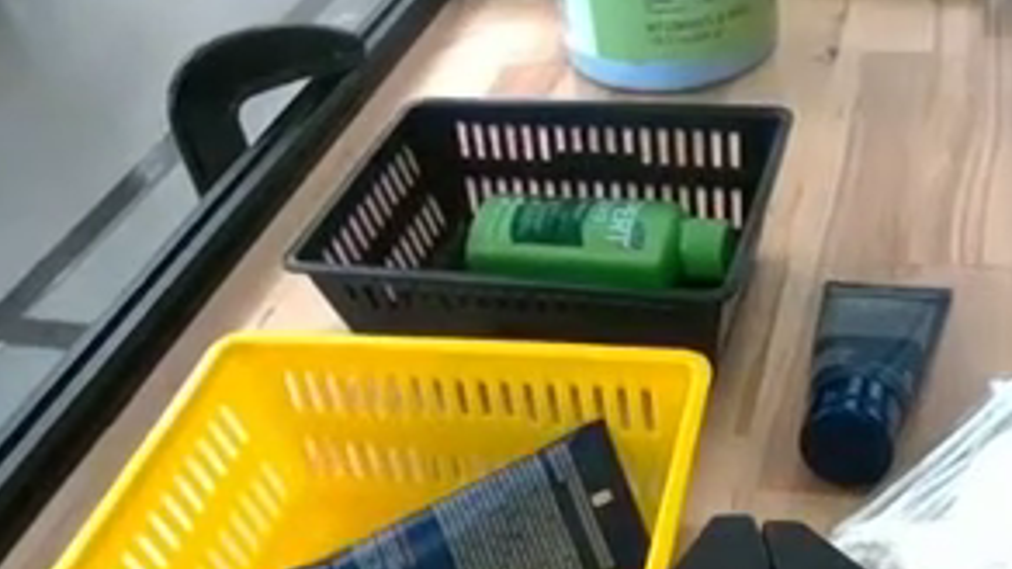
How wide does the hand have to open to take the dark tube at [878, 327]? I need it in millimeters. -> Roughly 33 mm.
